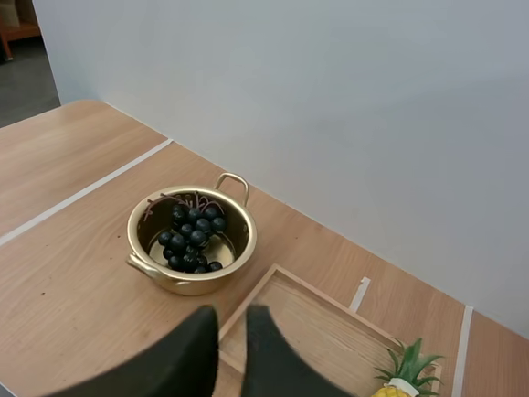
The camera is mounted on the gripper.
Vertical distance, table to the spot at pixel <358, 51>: 28.3 centimetres
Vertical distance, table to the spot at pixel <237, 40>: 23.4 centimetres
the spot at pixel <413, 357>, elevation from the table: 6.8 centimetres
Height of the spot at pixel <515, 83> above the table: 31.5 centimetres
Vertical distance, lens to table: 42.1 centimetres
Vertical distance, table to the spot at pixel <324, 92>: 21.6 centimetres
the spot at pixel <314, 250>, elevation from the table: 0.0 centimetres
